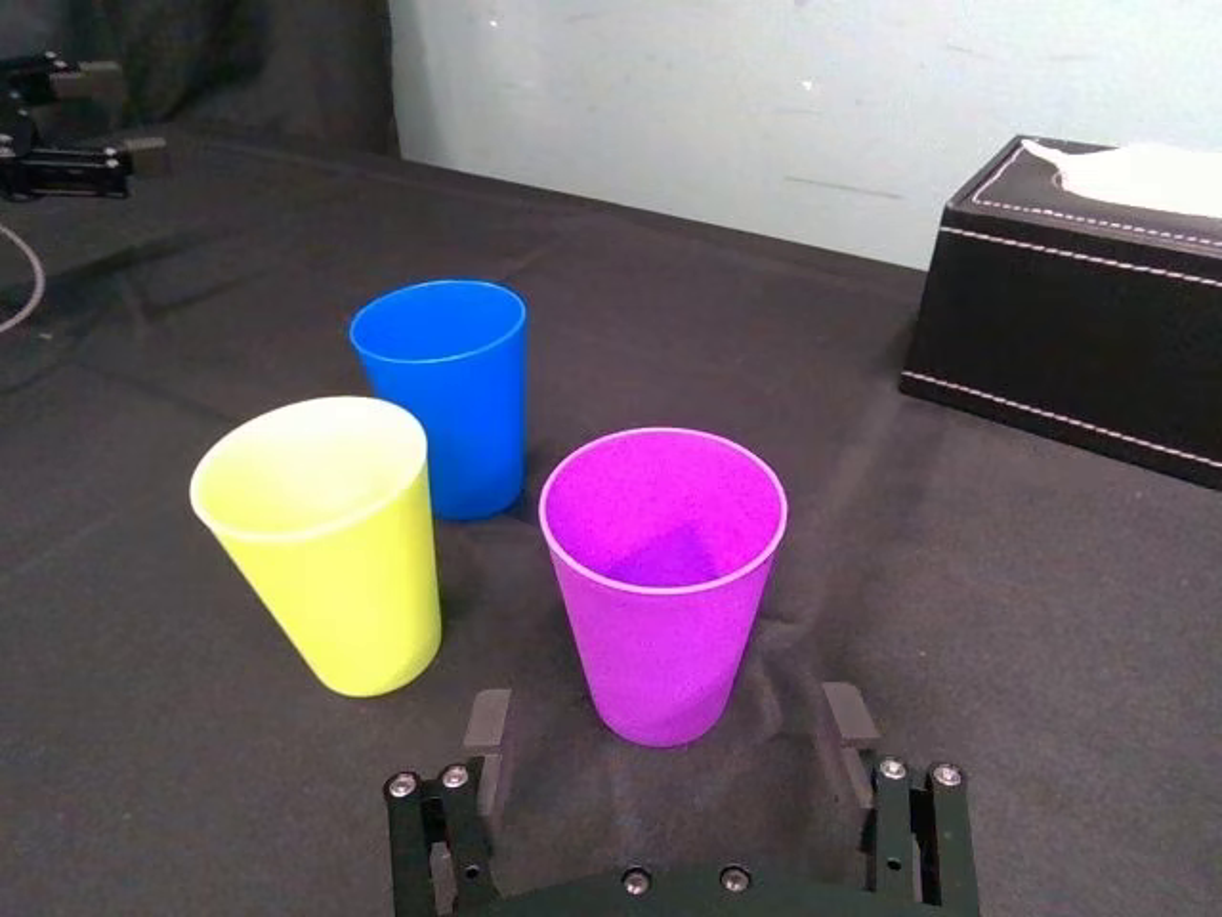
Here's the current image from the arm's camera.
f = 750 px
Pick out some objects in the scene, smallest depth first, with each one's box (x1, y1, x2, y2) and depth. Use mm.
purple plastic cup: [540, 428, 787, 747], 241 mm
yellow plastic cup: [189, 397, 441, 697], 248 mm
blue plastic cup: [349, 281, 527, 520], 314 mm
black tissue box: [899, 138, 1222, 489], 316 mm

